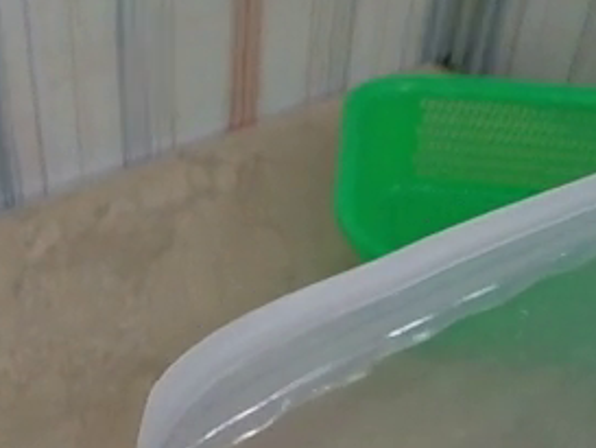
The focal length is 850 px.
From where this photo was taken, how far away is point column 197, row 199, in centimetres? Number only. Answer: 73.8
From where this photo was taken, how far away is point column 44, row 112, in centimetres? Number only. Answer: 71.8
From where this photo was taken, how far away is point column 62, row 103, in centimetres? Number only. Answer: 72.4
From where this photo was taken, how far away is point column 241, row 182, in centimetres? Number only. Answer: 76.6
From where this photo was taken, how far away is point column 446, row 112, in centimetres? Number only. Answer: 74.6
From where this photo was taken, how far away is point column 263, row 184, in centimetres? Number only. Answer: 76.6
